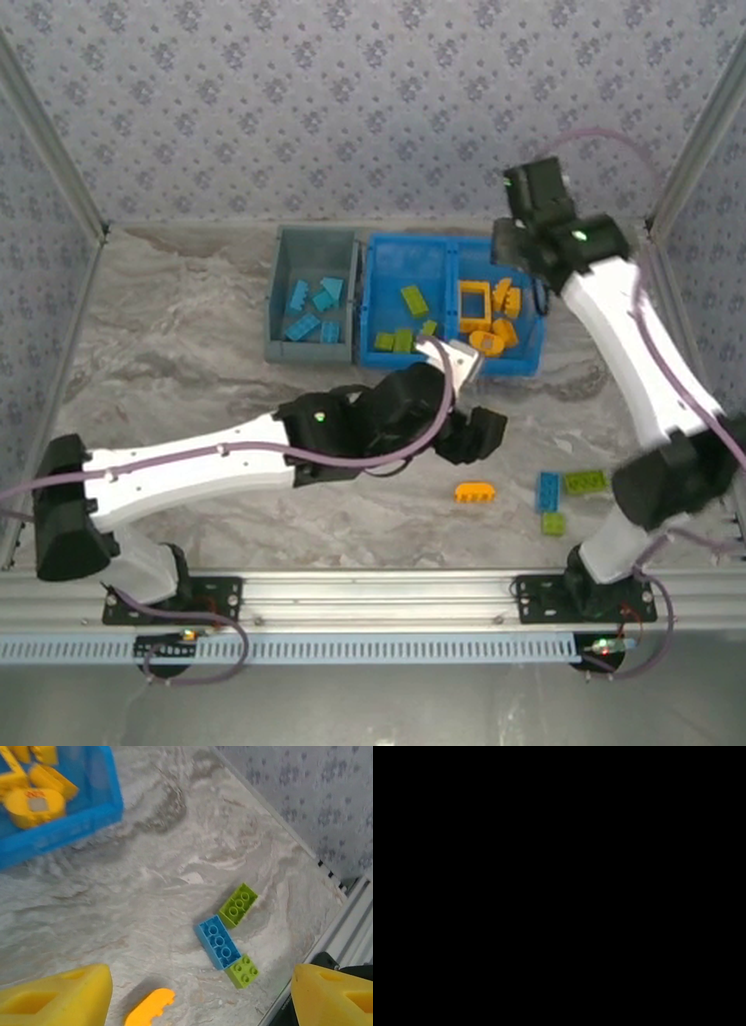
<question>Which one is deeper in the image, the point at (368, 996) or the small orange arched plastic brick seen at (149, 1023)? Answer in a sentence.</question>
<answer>That would be the small orange arched plastic brick seen at (149, 1023).</answer>
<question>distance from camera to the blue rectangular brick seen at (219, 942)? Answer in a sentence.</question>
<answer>The blue rectangular brick seen at (219, 942) sits about 34.1 centimeters away.</answer>
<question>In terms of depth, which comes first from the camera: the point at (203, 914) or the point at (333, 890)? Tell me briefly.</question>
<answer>Should be the point at (203, 914).</answer>
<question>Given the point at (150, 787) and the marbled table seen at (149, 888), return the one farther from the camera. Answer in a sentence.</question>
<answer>My answer is the point at (150, 787).</answer>
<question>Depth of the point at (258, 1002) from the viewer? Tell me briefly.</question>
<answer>34.0 centimeters from the camera.</answer>
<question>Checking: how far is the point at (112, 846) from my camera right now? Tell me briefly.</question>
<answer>Maybe 36.4 centimeters.</answer>
